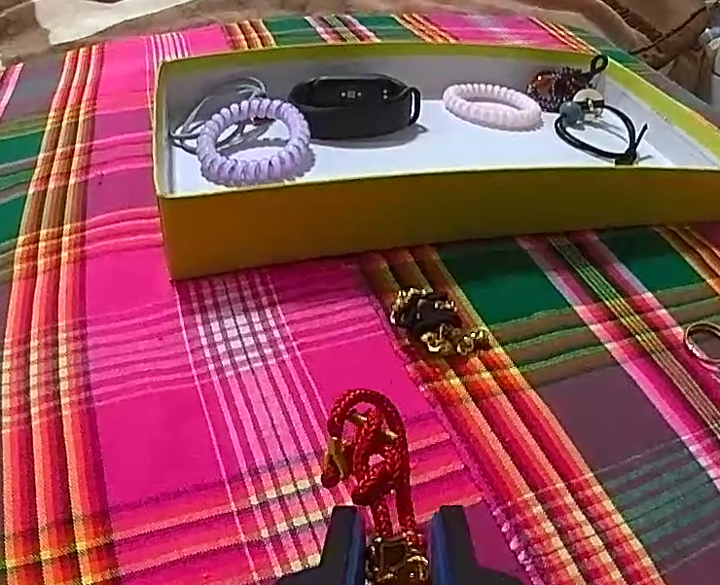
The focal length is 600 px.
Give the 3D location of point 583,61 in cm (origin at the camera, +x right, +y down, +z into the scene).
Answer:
(14.5, -15.9, 36.1)

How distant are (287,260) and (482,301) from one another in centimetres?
7.1

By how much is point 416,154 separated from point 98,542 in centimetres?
21.9

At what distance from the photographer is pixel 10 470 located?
0.470ft

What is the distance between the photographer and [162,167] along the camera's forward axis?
0.716 ft

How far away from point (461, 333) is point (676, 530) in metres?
0.089

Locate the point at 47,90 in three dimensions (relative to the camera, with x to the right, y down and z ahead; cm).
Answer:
(-21.3, -14.3, 35.2)

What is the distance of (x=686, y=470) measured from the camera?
156 mm

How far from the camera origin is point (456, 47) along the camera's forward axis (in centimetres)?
33.7

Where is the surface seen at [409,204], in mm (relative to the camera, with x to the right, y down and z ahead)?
(17, -32, 213)

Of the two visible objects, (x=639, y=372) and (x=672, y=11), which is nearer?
(x=639, y=372)

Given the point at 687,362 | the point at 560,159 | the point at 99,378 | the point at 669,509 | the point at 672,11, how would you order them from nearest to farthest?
the point at 669,509
the point at 99,378
the point at 687,362
the point at 560,159
the point at 672,11

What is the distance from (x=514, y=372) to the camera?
18.3cm

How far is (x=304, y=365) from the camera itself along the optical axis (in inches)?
7.12

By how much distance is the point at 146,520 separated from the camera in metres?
0.137

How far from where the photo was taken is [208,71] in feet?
0.992

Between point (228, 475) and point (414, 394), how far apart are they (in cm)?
5.9

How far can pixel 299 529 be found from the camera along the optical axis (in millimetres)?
139

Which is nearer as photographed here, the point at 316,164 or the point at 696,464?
the point at 696,464

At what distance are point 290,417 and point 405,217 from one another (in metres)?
0.088

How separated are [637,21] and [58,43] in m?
0.826

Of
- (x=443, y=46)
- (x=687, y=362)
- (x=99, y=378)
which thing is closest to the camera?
(x=99, y=378)
